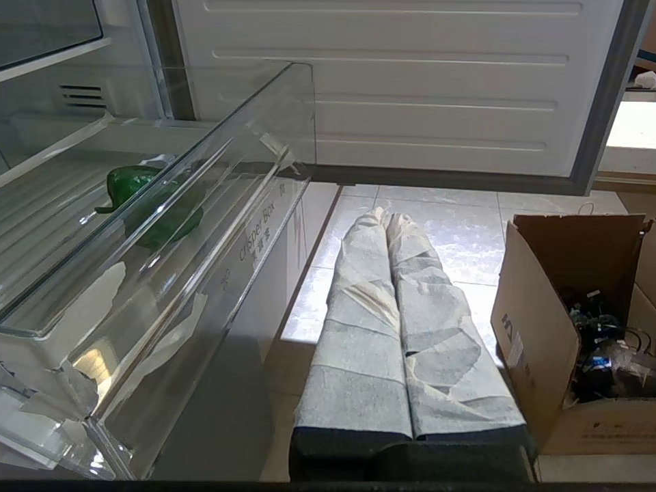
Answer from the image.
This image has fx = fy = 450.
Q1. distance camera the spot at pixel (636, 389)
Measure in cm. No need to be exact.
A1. 117 cm.

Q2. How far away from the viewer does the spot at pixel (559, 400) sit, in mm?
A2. 970 mm.

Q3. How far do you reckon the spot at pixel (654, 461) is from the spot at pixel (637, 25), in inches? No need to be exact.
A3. 43 in.

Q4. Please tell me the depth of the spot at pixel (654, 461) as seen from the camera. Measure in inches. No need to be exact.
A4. 42 in.

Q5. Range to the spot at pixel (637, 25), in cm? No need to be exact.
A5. 46 cm.

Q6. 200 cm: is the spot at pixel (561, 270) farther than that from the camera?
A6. No.

